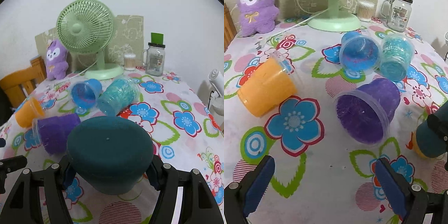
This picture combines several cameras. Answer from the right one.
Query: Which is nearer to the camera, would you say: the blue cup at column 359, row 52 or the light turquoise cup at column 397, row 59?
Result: the light turquoise cup
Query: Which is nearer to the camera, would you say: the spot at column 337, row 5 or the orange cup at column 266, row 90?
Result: the orange cup at column 266, row 90
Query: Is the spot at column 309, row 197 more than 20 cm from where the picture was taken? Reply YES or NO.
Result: NO
